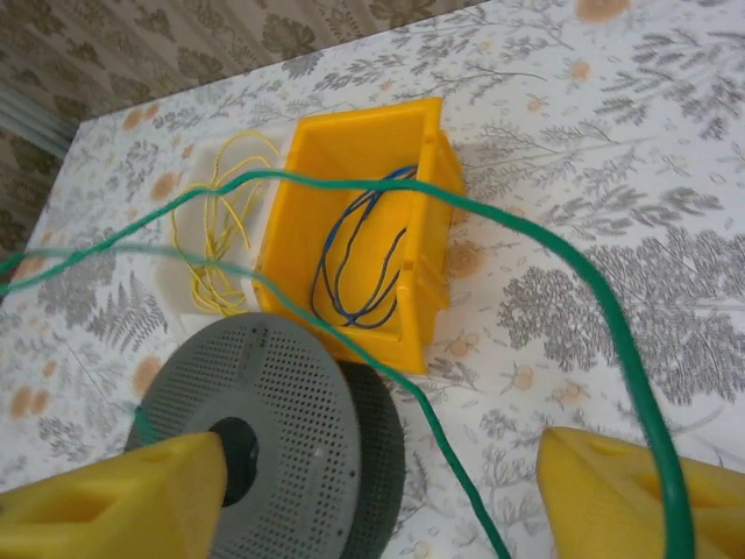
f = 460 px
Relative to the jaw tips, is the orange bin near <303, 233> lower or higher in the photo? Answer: Higher
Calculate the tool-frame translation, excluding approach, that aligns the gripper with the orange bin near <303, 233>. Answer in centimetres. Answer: 5.6 centimetres to the left; 4.6 centimetres down
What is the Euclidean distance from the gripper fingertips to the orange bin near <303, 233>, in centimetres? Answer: About 27.7 centimetres
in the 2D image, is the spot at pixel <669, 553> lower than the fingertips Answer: Yes
